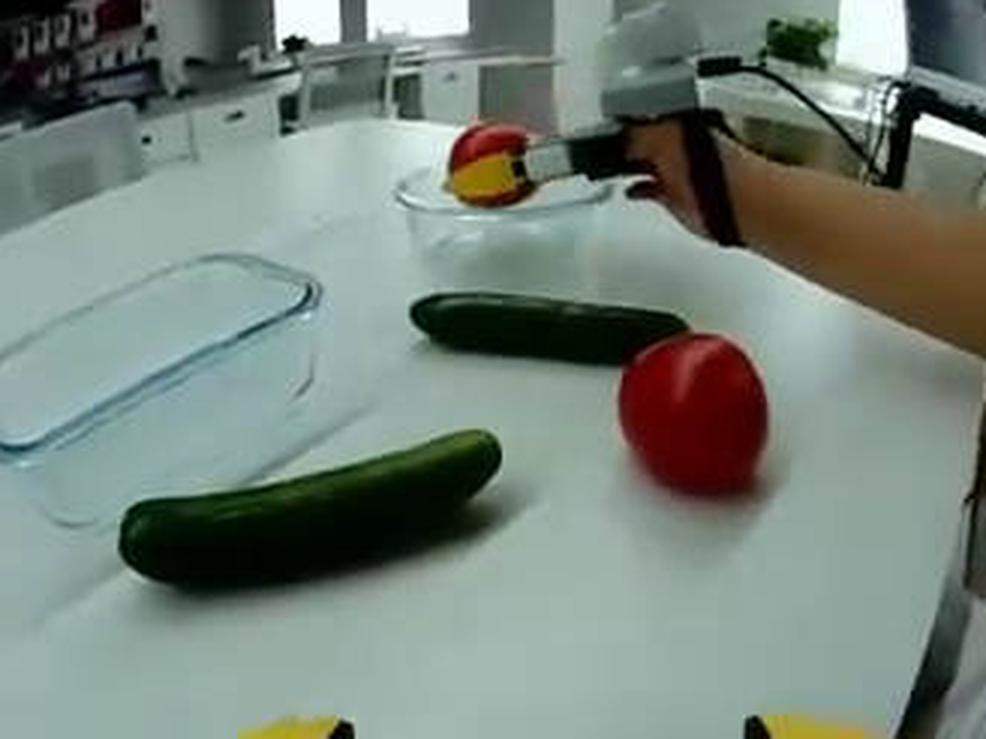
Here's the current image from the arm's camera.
[request] How far back from the lens is the cucumber at <308, 524>?
[reply] 8.7 inches.
[request] Before I do anything, I need to know how wide the tomato at <689, 389> is.
[reply] 2.5 inches.
